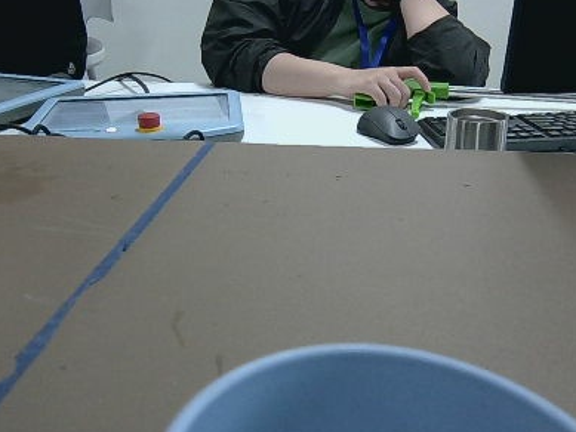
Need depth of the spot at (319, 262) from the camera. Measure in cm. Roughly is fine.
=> Roughly 41 cm.
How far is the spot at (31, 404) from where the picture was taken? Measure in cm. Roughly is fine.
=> Maybe 30 cm.
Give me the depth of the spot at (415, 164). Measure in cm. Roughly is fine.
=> Its depth is about 57 cm.
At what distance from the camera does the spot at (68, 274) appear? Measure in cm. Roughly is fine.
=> Estimated at 41 cm.
